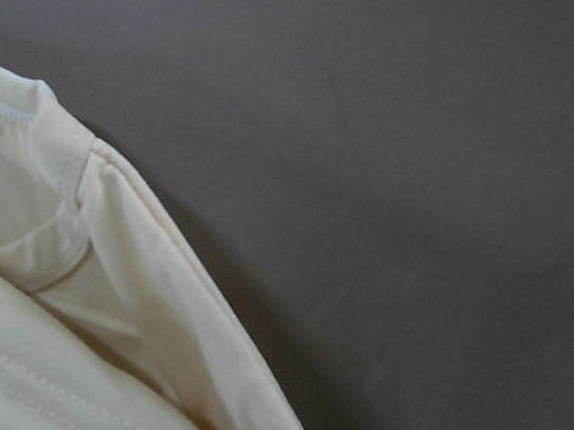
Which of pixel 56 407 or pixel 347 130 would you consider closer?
pixel 56 407

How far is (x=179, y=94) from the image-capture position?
0.726 feet

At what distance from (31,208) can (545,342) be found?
0.161m

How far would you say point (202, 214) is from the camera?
21.9 cm

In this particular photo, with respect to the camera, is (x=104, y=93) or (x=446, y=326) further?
(x=104, y=93)

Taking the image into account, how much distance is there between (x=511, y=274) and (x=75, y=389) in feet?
0.411

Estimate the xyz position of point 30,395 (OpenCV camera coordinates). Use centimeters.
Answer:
(-7.2, 5.0, 19.1)

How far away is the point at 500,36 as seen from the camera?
0.200 m

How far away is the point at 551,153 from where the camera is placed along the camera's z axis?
19.6 cm

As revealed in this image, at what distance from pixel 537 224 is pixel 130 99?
13.3 centimetres

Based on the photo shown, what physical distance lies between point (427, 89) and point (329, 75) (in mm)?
30

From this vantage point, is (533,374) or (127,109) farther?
(127,109)

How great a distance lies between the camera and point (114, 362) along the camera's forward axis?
0.669 ft

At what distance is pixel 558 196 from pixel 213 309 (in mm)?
101

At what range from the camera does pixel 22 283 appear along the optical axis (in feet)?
0.705

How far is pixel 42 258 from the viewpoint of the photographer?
8.43 inches

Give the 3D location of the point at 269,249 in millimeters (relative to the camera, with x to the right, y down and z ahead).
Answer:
(-6, 11, 214)

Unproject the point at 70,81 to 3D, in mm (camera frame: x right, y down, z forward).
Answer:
(-75, -46, 230)

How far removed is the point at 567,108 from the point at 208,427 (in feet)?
0.438

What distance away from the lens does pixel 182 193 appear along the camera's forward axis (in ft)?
0.723

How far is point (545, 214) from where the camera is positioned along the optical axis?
19.7 centimetres
